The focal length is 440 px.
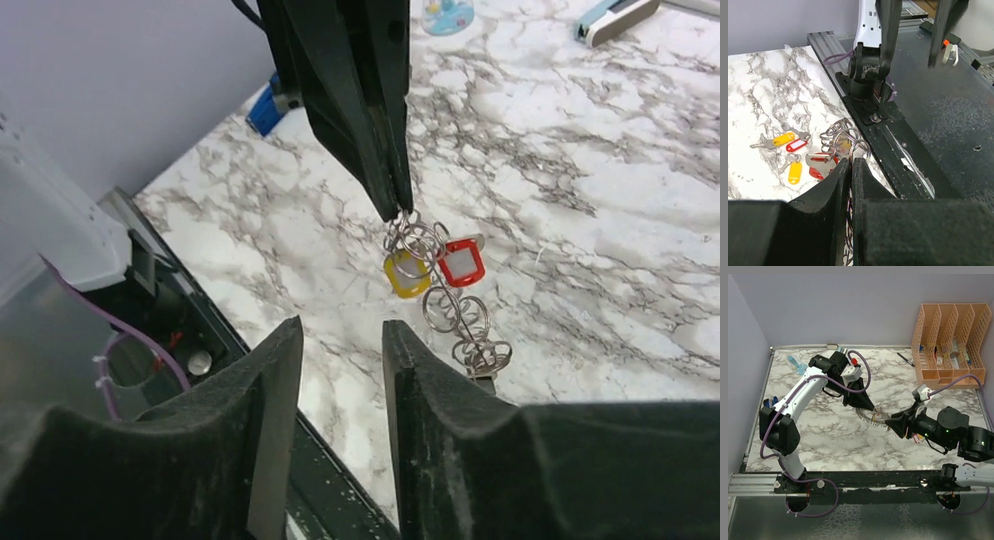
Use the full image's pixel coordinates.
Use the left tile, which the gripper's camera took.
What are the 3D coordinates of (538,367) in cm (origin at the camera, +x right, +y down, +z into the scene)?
(17.2, 9.4, 43.0)

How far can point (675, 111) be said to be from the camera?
514mm

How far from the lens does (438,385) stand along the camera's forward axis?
8.8 centimetres

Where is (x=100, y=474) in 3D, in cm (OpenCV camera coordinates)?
(-2.3, 1.8, 3.8)

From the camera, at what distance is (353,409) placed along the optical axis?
0.461 m

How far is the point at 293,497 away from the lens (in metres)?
0.438

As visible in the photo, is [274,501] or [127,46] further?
[127,46]

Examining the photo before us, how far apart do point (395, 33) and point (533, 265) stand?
1.139ft

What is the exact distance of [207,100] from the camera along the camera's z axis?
73.8 cm

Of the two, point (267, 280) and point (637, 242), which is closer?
point (637, 242)

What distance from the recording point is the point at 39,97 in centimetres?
58.4

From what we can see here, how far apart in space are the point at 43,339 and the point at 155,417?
0.693 meters

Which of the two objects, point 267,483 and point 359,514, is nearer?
point 267,483

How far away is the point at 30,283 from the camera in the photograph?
2.217 feet

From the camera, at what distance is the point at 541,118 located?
560mm

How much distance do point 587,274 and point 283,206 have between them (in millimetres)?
385

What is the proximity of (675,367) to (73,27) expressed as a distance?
788 millimetres
